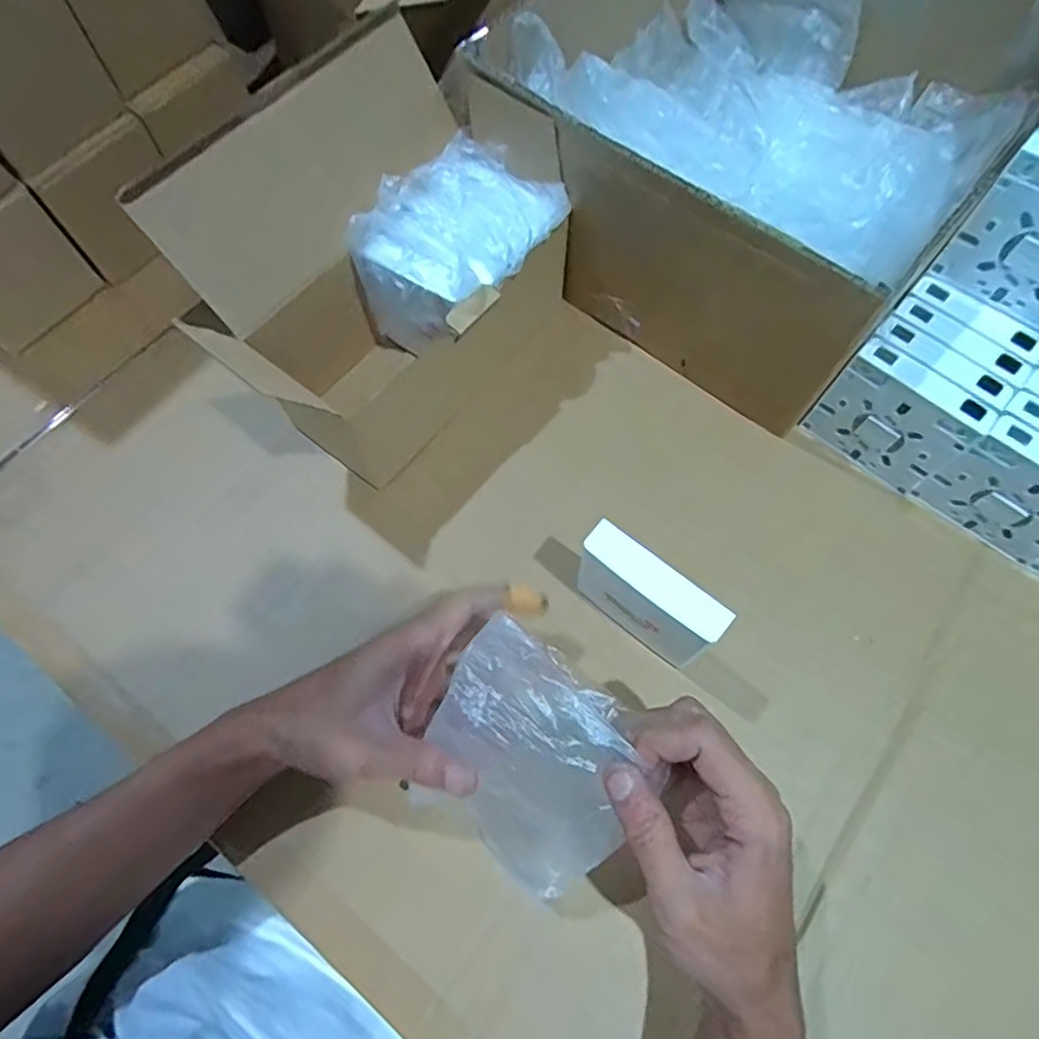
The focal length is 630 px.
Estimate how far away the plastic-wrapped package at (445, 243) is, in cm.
41.7
